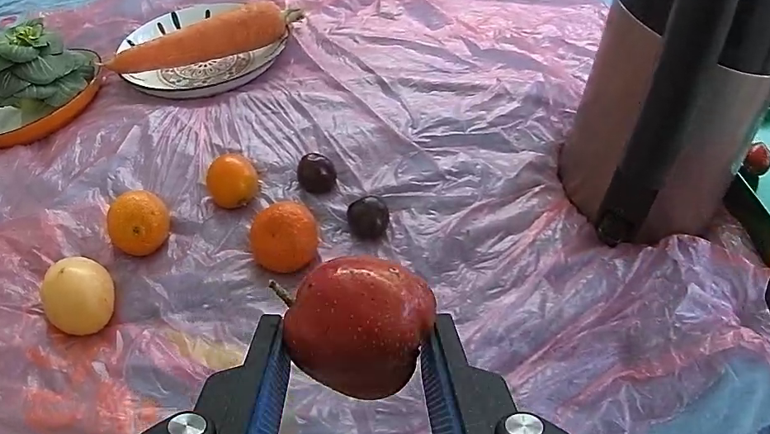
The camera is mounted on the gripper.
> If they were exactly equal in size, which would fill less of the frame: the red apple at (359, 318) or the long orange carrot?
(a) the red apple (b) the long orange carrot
b
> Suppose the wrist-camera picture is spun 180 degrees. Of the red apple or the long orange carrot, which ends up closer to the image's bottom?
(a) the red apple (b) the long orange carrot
b
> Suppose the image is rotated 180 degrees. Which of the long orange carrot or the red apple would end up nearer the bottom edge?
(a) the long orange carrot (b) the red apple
a
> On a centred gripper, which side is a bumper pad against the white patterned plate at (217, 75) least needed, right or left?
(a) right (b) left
a
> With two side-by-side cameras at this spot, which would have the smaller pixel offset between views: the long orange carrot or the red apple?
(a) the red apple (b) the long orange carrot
b
